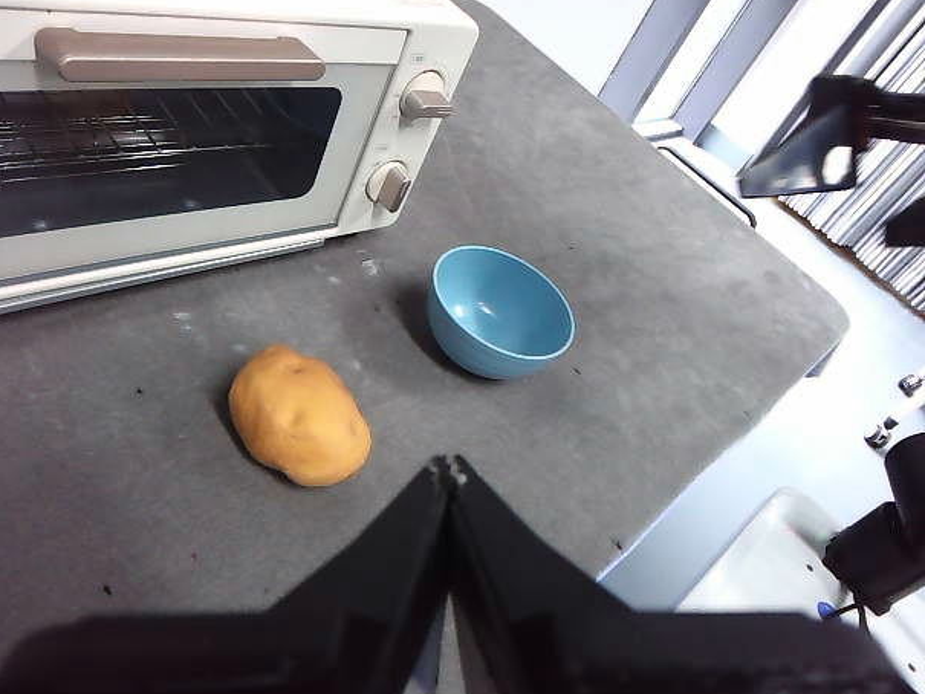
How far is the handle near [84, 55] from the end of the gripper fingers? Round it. approx. 27 cm
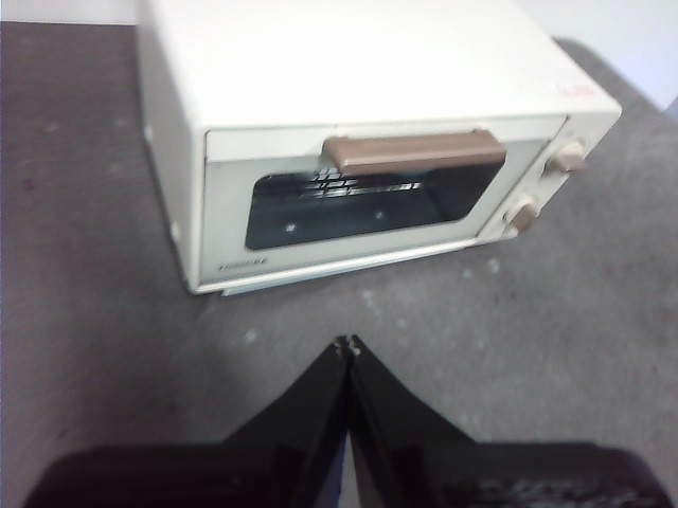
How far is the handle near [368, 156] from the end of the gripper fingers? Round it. approx. 20 cm
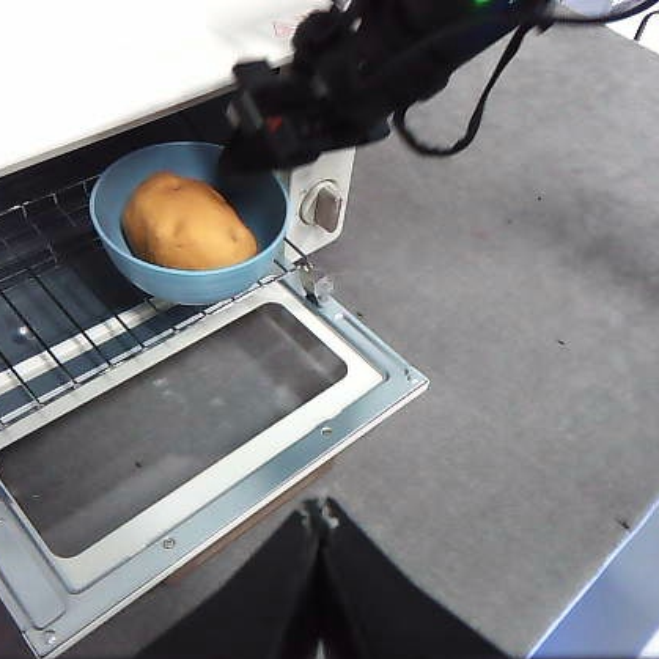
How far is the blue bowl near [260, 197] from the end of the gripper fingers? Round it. approx. 39 cm
